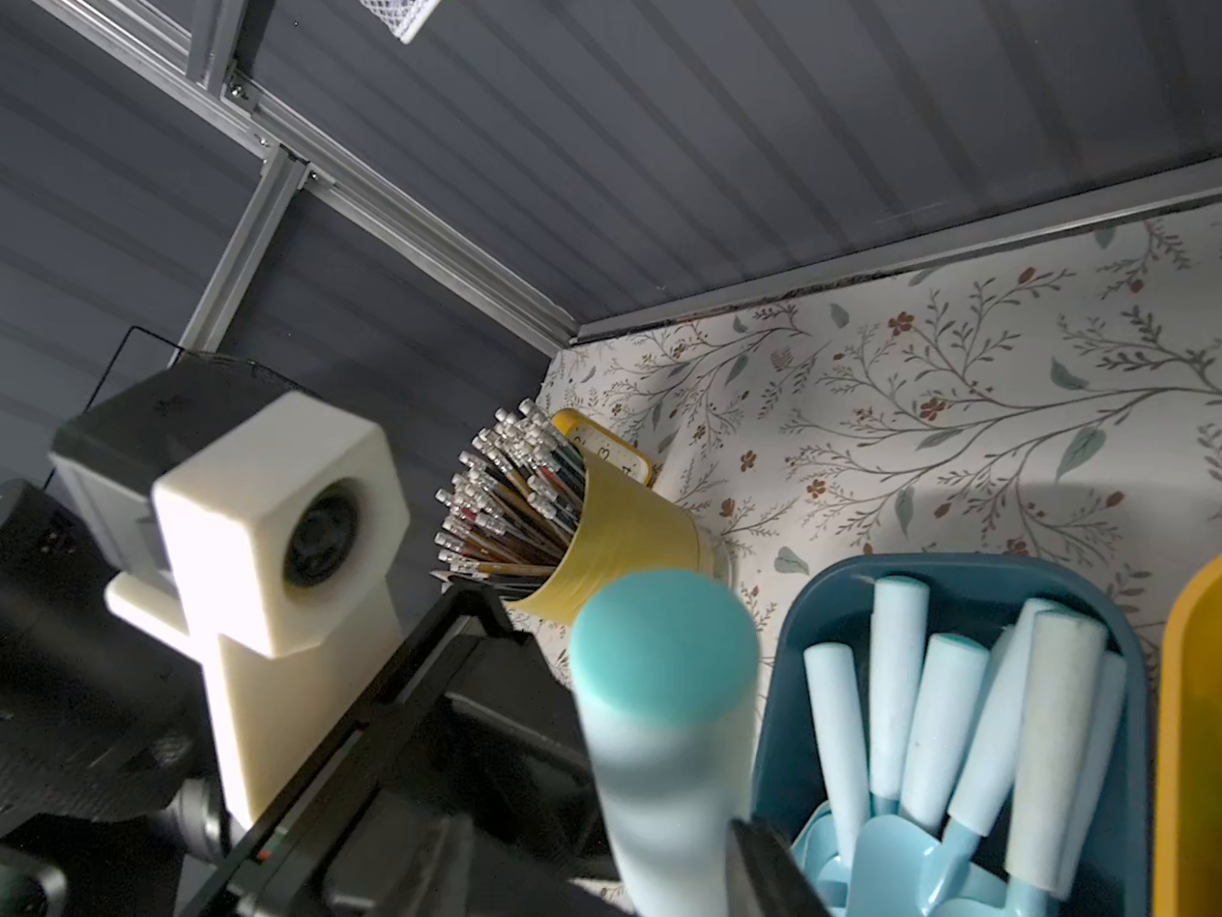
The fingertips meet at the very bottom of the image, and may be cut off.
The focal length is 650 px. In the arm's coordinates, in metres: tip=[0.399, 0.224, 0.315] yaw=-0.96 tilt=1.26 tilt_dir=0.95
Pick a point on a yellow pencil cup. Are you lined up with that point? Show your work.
Yellow pencil cup: at (615, 534)
Where the gripper would land if it went straight down: (704, 881)
Offset right in the image ≈ -0.170 m
Offset up in the image ≈ 0.216 m
Image right, in the arm's axes = (cos(yaw), sin(yaw)) = (cos(-0.96), sin(-0.96)) = (0.574, -0.819)
Image up, in the arm's axes = (-sin(yaw), cos(yaw)) = (0.819, 0.574)
Move = offset right · image right + offset up · image up = -0.170 · (0.574, -0.819) + 0.216 · (0.819, 0.574) = (0.079, 0.263) m
New position = tip + move = (0.399, 0.224) + (0.079, 0.263) = (0.478, 0.487) m
Distance to move = √(0.079² + 0.263²) = 0.275 m
Lined up (within 0.02 m)? 0.275 ≥ 0.02, so no
